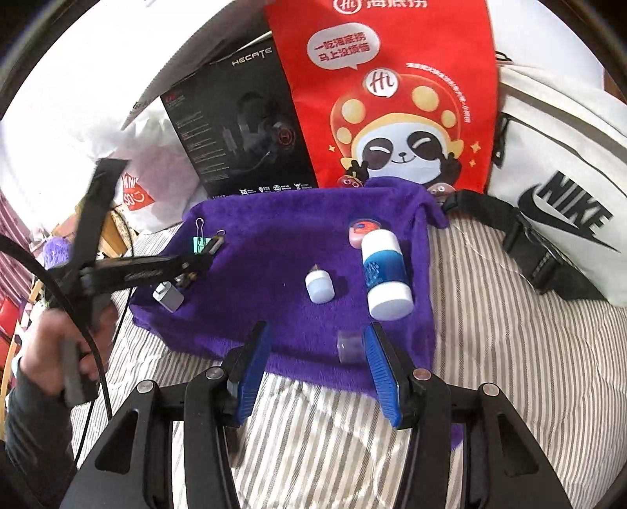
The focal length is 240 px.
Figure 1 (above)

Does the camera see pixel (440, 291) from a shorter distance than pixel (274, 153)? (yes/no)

yes

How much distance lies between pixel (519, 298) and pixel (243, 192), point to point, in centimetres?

40.6

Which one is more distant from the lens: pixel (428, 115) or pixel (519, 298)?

pixel (428, 115)

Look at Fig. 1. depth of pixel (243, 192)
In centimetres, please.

37.2

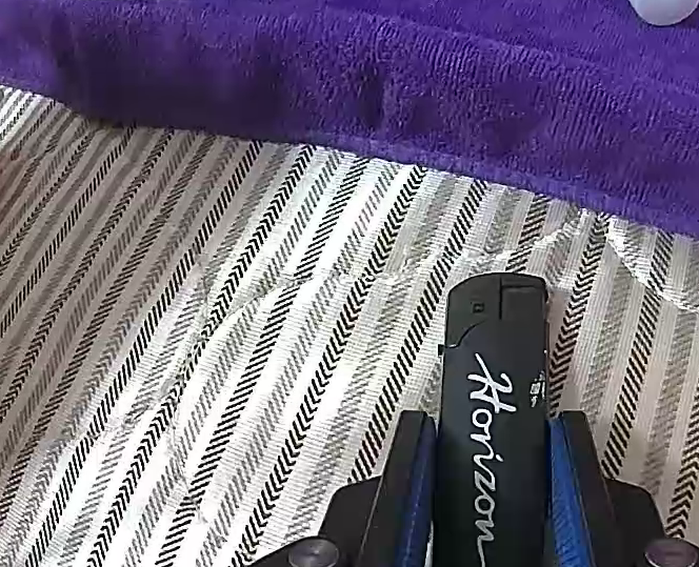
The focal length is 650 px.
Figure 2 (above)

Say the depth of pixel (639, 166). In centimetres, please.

12.6

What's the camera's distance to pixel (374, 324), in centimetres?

14.4

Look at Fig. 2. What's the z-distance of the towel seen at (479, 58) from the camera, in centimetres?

12.8

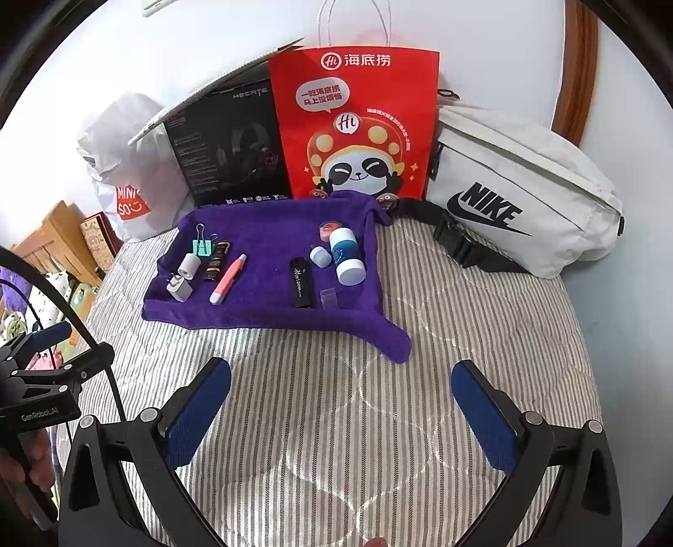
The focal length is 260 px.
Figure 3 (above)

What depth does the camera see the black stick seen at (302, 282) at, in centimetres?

33.0

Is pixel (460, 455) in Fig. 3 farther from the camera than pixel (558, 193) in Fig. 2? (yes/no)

yes

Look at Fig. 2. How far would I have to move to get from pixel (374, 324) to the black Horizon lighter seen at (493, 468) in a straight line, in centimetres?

4.5

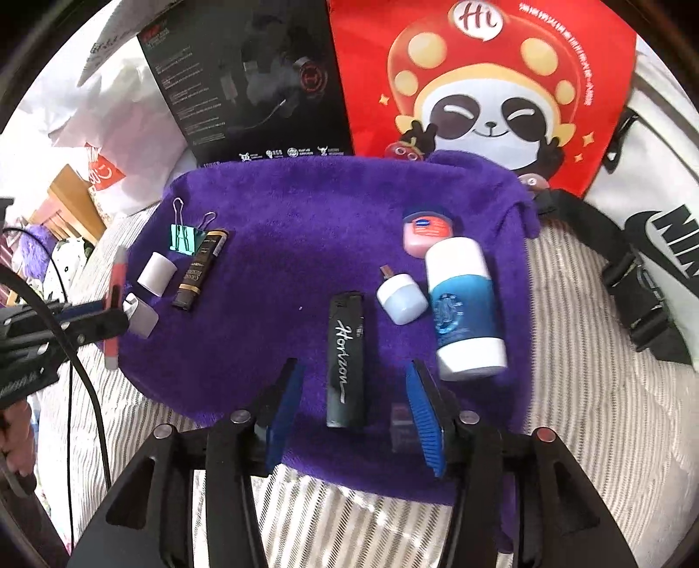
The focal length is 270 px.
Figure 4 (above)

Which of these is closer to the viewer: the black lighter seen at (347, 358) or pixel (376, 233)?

black lighter seen at (347, 358)

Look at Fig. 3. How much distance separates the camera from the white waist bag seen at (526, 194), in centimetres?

26.9

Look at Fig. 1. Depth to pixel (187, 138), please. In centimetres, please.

30.2

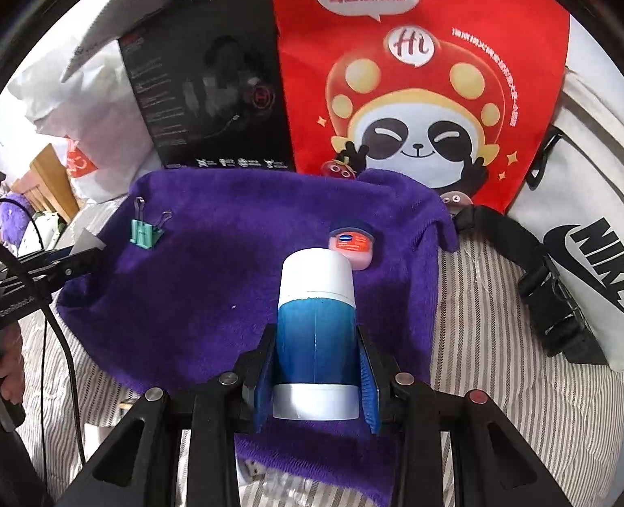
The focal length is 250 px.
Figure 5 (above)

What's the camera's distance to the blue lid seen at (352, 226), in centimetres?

19.1

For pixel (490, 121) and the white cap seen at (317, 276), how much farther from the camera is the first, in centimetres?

3.2

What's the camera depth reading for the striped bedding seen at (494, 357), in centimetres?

14.0

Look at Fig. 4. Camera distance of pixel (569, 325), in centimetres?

14.6

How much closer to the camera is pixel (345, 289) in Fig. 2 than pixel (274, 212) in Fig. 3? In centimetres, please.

25.9

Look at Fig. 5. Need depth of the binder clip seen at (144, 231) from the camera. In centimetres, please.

22.1

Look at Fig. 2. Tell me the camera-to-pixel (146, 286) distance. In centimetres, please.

16.2

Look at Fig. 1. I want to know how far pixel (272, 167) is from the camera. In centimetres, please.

32.3

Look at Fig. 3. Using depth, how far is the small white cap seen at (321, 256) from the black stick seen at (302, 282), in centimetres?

4.4

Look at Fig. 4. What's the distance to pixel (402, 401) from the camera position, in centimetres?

13.9

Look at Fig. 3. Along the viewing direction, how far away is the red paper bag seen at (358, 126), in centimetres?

32.1

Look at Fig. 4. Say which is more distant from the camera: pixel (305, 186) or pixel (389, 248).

pixel (305, 186)

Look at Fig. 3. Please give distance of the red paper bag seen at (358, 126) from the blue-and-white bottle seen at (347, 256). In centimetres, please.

19.2

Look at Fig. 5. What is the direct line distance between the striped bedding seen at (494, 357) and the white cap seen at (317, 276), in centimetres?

15.4

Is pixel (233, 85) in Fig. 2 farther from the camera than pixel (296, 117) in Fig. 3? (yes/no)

no

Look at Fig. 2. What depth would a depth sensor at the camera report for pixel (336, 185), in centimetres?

16.6

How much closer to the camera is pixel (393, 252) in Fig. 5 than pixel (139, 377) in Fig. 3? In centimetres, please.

7.6

